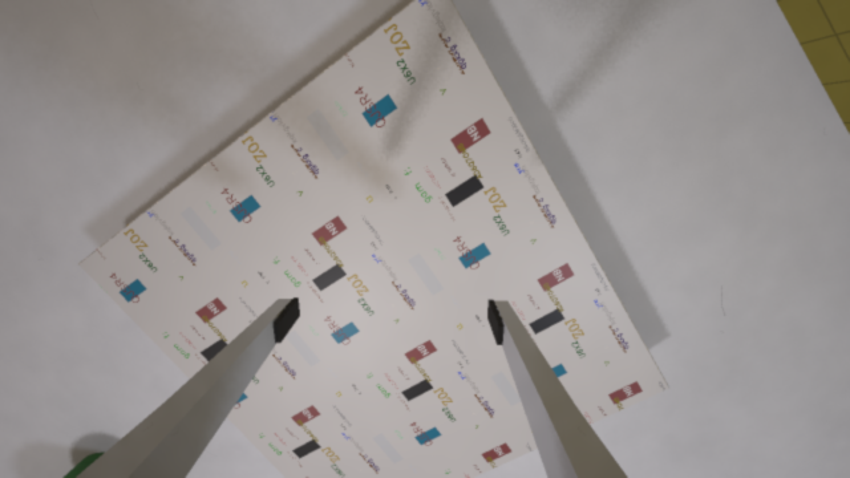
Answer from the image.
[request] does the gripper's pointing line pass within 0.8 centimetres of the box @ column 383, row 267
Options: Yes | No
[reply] No
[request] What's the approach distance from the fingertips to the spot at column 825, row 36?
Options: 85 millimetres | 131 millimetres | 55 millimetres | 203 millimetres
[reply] 85 millimetres
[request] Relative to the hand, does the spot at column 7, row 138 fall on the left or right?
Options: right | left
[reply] left
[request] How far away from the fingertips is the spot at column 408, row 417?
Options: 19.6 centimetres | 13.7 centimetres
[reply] 13.7 centimetres
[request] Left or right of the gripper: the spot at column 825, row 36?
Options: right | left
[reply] right
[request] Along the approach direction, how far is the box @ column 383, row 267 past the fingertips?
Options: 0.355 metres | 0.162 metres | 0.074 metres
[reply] 0.074 metres
